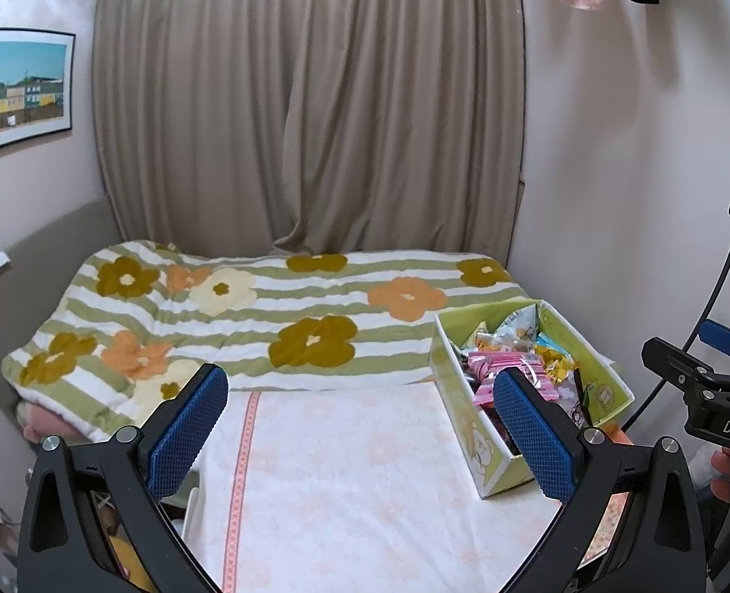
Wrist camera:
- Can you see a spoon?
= No.
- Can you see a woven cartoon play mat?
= No.
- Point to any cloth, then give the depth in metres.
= 361,503, 0.359 m
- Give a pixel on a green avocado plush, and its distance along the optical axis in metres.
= Green avocado plush not found.
